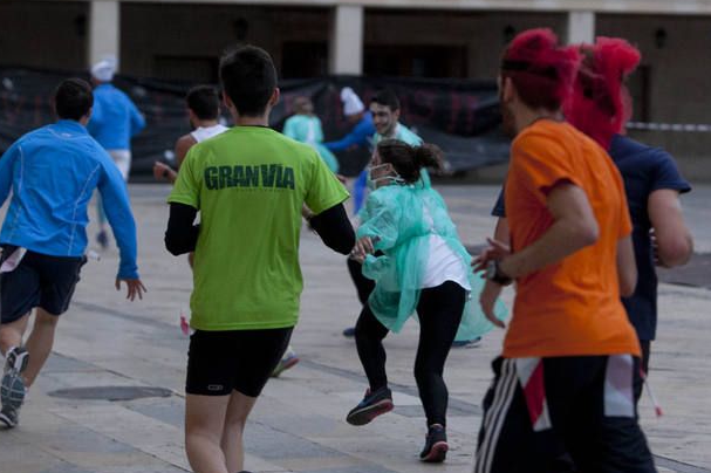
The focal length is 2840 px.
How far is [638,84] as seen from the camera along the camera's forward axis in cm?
5999

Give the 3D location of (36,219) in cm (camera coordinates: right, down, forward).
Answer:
(-151, -8, 1346)

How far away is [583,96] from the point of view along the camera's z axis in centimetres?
845

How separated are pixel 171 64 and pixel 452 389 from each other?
41663 mm

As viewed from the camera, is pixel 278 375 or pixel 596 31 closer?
pixel 278 375

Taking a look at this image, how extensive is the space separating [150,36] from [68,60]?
1719 millimetres

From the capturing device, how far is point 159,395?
15.4 metres

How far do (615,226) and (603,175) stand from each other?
159mm

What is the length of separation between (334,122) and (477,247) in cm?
1903

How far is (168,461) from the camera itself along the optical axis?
12.5 metres

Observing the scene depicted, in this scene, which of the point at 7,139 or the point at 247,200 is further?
the point at 7,139

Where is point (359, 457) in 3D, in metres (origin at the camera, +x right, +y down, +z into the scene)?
(0.02, 0.99, 12.78)

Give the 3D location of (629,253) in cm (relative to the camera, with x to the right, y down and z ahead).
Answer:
(76, 5, 789)

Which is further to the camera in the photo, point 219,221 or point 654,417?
point 654,417

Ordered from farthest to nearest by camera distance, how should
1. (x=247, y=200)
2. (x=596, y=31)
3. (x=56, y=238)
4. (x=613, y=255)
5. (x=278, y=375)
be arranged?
(x=596, y=31) > (x=278, y=375) > (x=56, y=238) > (x=247, y=200) > (x=613, y=255)

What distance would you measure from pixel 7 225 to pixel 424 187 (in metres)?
2.06

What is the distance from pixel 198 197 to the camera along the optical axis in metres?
9.49

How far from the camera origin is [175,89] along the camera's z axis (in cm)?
4711

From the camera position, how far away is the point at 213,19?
2246 inches

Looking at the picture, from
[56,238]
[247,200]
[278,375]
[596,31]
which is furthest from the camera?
[596,31]

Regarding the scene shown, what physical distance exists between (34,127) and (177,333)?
89.7 ft

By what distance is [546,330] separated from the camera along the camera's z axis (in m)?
7.39

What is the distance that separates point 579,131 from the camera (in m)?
8.02
